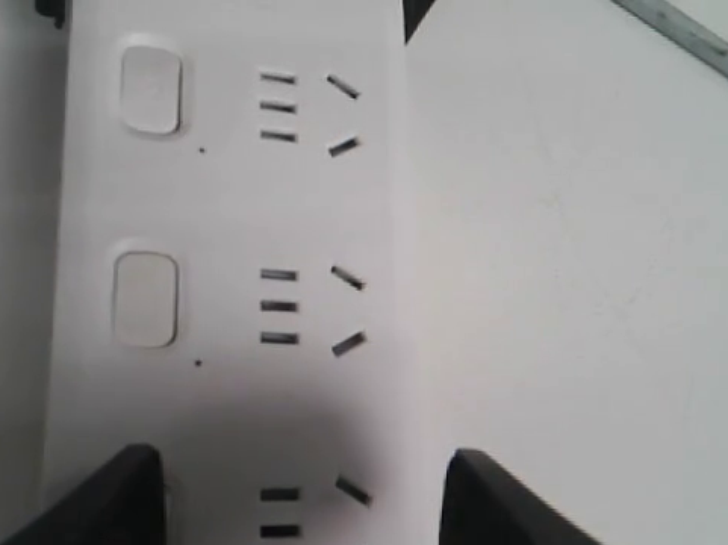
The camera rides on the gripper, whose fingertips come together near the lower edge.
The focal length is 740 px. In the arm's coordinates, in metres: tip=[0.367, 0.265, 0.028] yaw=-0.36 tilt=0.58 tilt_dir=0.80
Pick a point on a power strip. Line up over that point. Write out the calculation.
Power strip: pixel (226, 336)
Where the gripper would land: (277, 531)
Error right in the image ≈ -0.010 m
Error up in the image ≈ 0.036 m
Image right, in the arm's axes = (cos(yaw), sin(yaw)) = (cos(-0.36), sin(-0.36)) = (0.936, -0.352)
Image up, in the arm's axes = (-sin(yaw), cos(yaw)) = (0.352, 0.936)
Move = error right · image right + error up · image up = -0.010 · (0.936, -0.352) + 0.036 · (0.352, 0.936) = (0.003, 0.037) m
Target = tip + move = (0.367, 0.265) + (0.003, 0.037) = (0.370, 0.302) m
Distance to move = √(0.003² + 0.037²) = 0.037 m
Lined up already (within 0.02 m)? 0.037 ≥ 0.02, so no
